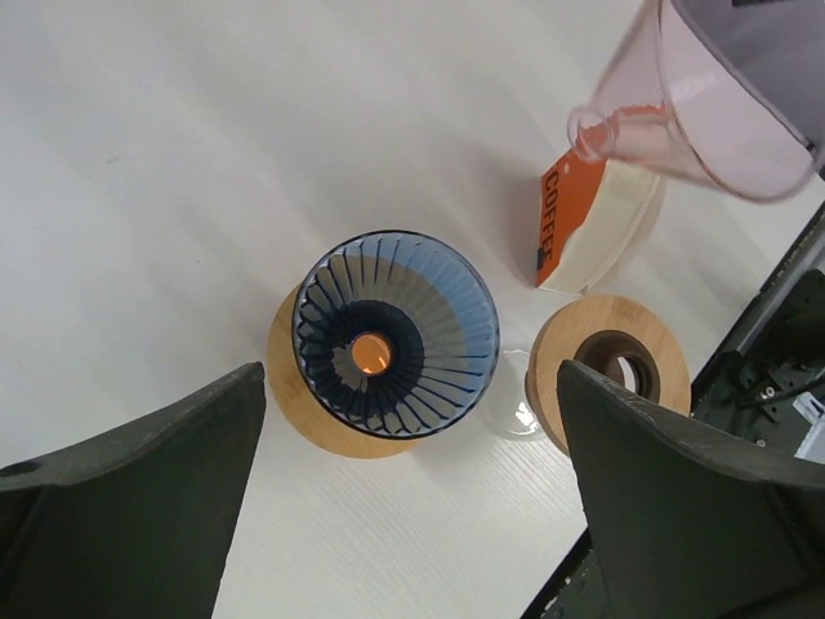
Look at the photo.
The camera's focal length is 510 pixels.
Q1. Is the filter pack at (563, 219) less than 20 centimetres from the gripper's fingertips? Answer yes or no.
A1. no

